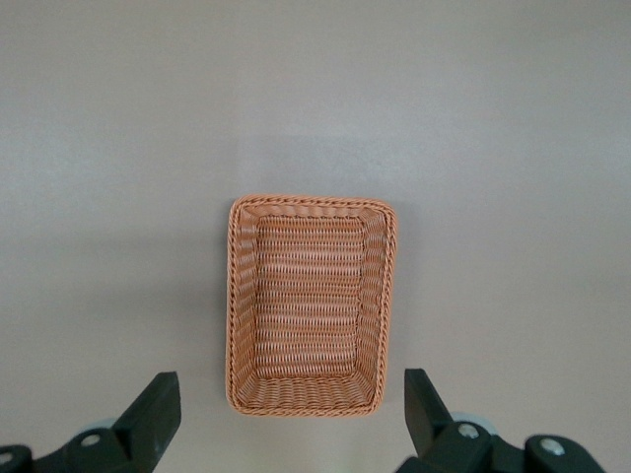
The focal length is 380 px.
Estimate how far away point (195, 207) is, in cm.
59.9
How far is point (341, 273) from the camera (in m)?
0.62
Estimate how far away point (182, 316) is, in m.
0.62
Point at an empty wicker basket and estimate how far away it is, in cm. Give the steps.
Pixel: (312, 305)
Edge pixels: (305, 415), (313, 199)
Span in pixels = sqrt((313 - 305)**2 + (415 - 199)**2) = 216 px
Physical span ~ 33.8 cm
Distance from the camera = focal length * physical span / span in pixels = 380 * 33.8 / 216 = 59.5 cm
